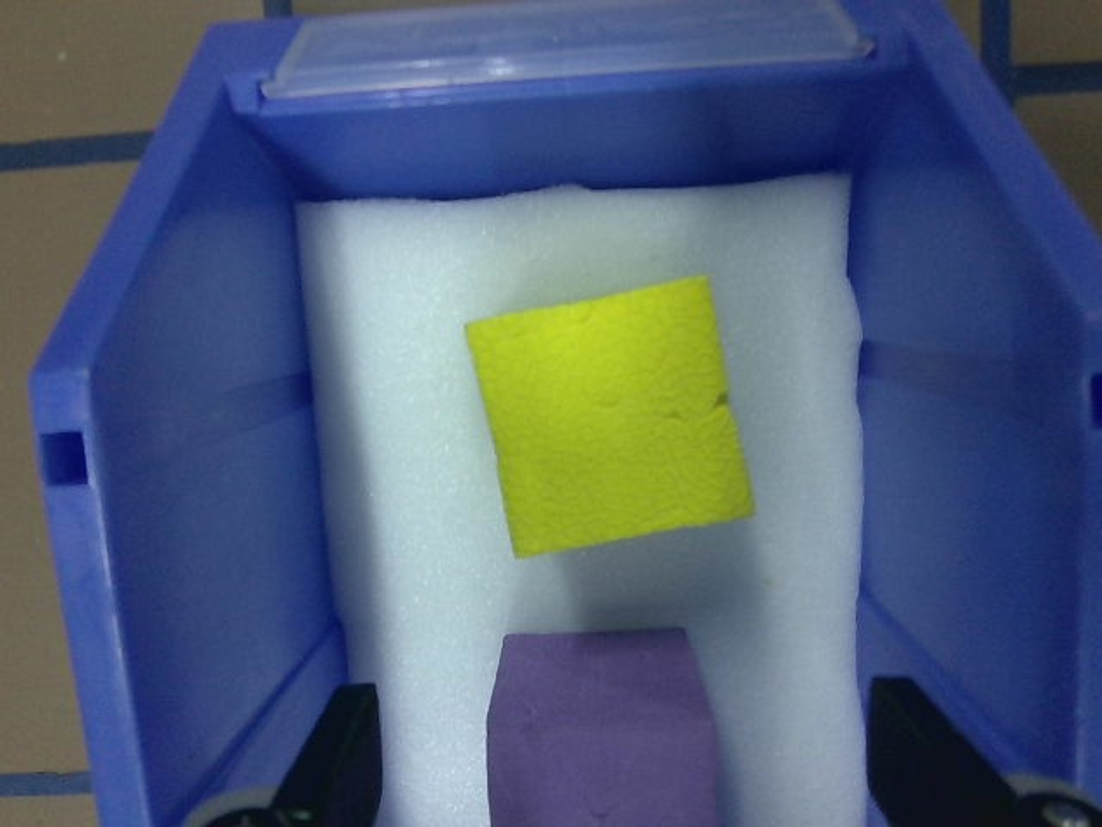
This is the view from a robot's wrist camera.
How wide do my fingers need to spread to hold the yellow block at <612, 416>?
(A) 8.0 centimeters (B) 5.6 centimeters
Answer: B
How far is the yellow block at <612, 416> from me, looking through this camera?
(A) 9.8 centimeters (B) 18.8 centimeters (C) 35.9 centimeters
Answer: B
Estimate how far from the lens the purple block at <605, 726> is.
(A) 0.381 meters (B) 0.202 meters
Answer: B
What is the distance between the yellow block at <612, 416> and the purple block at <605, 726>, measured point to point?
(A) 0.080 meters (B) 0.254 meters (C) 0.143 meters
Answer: A
